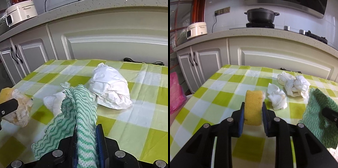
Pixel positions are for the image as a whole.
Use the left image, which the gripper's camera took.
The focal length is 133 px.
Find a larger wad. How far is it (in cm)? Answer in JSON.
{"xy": [111, 87], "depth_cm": 19.3}
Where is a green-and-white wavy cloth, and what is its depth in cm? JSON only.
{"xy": [84, 117], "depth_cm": 10.4}
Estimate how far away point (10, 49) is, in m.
0.753
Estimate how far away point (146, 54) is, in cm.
34.9
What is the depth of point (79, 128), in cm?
9.7
